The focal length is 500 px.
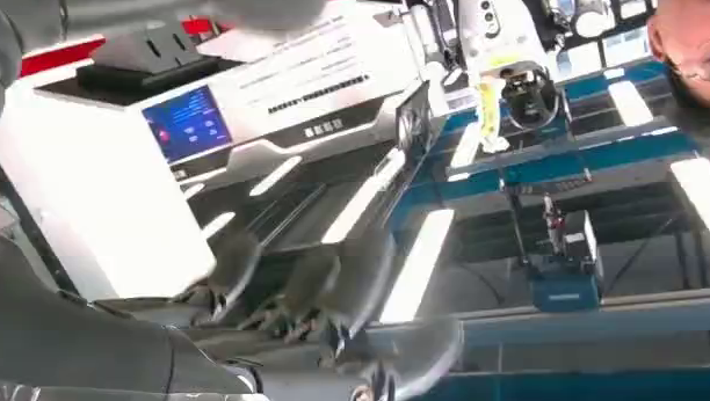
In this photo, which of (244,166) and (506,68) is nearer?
(506,68)

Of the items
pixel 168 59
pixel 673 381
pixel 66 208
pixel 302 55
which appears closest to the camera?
pixel 168 59

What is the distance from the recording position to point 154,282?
364.6 centimetres

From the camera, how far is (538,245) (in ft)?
7.25

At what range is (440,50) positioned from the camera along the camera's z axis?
6.670 feet

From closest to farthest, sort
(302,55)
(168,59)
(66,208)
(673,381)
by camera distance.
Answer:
(168,59) < (673,381) < (66,208) < (302,55)

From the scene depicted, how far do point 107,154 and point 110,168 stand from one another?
0.10 m

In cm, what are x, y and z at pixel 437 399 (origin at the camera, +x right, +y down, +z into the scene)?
(36.2, 87.6, 218.2)

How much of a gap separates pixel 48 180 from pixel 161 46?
244.6 cm

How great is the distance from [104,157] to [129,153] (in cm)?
21.1

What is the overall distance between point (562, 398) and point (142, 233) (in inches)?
117.43

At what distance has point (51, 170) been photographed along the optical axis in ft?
10.46

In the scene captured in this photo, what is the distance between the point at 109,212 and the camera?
3.46 meters

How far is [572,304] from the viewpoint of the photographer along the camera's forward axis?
6.799 feet

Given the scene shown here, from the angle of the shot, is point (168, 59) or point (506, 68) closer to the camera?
point (168, 59)

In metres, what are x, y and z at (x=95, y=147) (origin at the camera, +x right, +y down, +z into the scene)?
(-1.848, -0.376, 3.488)

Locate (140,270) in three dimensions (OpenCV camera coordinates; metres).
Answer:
(-1.569, 0.515, 3.569)

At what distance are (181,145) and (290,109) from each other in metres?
2.28

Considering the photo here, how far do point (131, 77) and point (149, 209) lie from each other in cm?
273.4

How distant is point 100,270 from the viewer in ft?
11.04

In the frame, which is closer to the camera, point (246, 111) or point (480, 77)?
point (480, 77)

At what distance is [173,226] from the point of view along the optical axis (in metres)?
3.92

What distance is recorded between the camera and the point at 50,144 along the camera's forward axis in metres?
3.22
